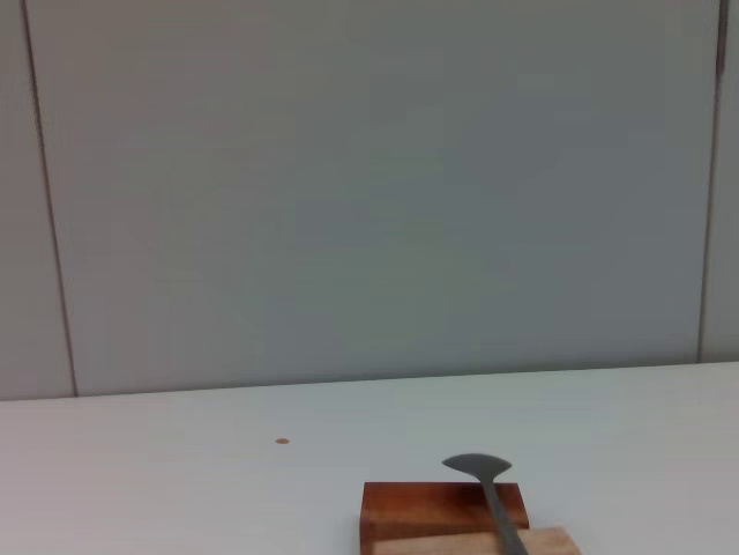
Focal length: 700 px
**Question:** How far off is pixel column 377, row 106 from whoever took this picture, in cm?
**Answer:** 41.3 centimeters.

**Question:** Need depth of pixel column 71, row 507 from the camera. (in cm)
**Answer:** 31.0 centimeters.

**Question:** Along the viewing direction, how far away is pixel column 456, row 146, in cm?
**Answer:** 42.1 centimeters.

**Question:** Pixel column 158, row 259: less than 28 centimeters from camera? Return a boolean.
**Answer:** False

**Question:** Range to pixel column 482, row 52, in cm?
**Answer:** 40.9 centimeters.

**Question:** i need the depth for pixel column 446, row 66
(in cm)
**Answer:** 40.9 centimeters.

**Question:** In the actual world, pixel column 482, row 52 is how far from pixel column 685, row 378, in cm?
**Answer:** 23.0 centimeters.

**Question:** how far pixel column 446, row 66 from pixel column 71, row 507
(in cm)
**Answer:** 30.1 centimeters.

